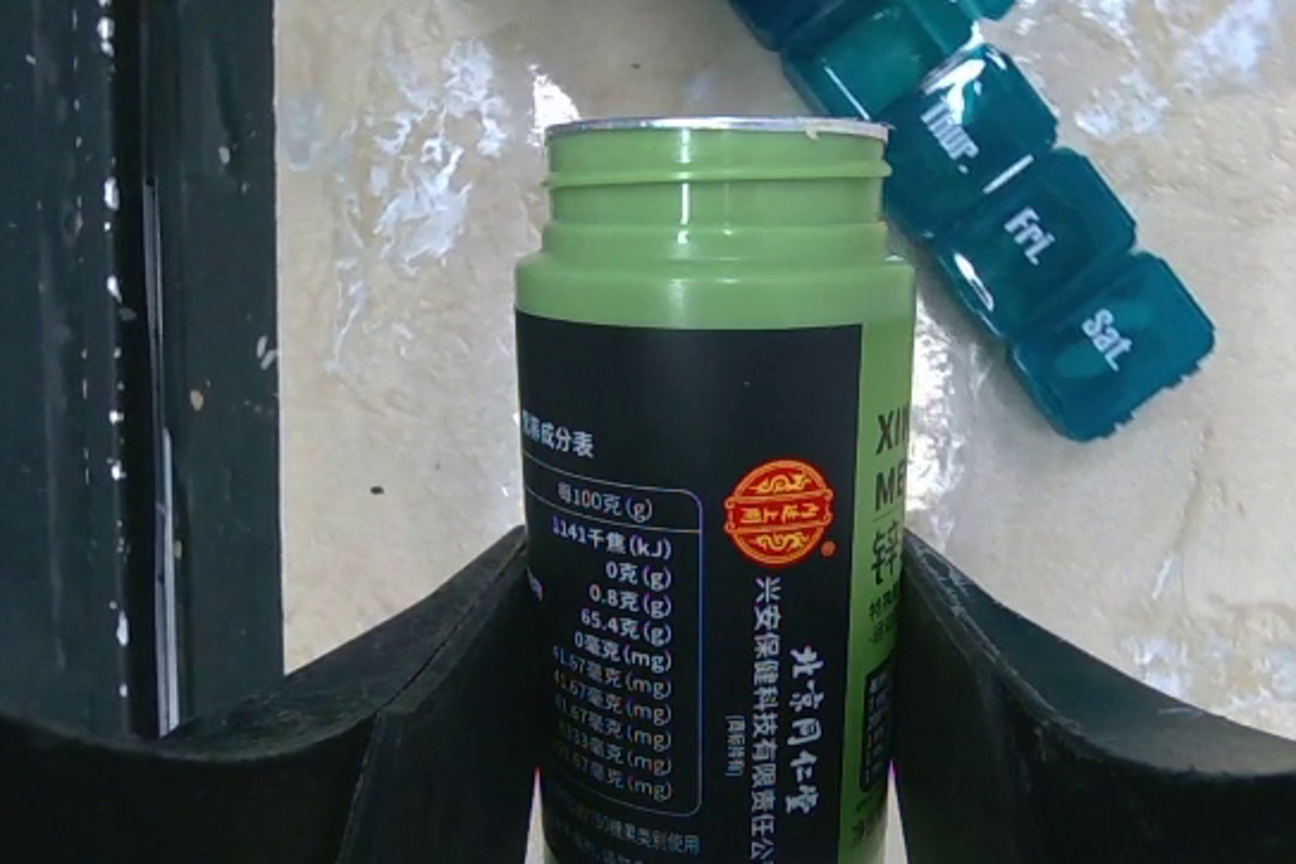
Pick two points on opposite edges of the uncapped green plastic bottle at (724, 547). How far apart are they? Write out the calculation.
Physical span ≈ 4.5 cm
Edges: (528, 547), (900, 547)
Span in pixels = 900 - 528 = 372 px
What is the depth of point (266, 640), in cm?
24.8
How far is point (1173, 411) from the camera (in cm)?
23.0
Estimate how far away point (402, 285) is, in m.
0.239
